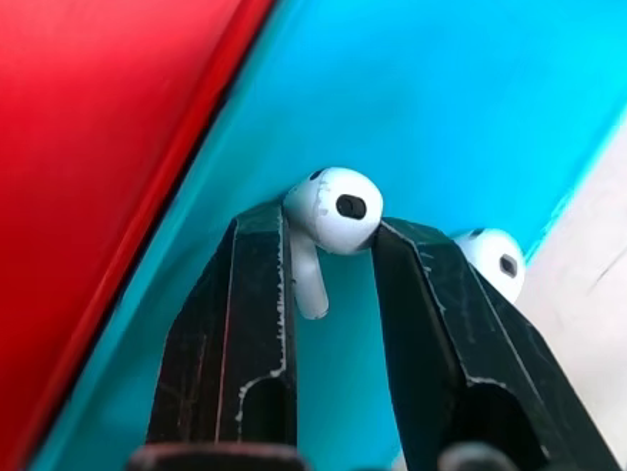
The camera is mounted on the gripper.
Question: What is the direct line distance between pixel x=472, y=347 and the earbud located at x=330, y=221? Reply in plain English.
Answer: The segment joining pixel x=472, y=347 and the earbud located at x=330, y=221 has a length of 3.3 centimeters.

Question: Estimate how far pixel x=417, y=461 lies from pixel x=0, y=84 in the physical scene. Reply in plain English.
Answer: Going straight from pixel x=0, y=84 to pixel x=417, y=461 covers 8.4 centimeters.

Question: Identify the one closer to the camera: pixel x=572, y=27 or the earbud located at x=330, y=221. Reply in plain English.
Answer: Of pixel x=572, y=27 and the earbud located at x=330, y=221, the lower depth value goes to the earbud located at x=330, y=221.

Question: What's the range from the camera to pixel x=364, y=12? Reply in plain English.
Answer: Relative to the camera, pixel x=364, y=12 sits at a depth of 10.0 centimeters.

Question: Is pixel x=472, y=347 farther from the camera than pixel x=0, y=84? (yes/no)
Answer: No.

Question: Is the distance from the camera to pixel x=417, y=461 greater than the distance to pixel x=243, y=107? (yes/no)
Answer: No.

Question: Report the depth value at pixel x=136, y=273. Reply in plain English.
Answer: In this image, the depth of pixel x=136, y=273 is roughly 9.5 centimeters.

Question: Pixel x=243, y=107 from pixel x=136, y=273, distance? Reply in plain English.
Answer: A string stretched from pixel x=243, y=107 to pixel x=136, y=273 would measure 3.4 centimeters.

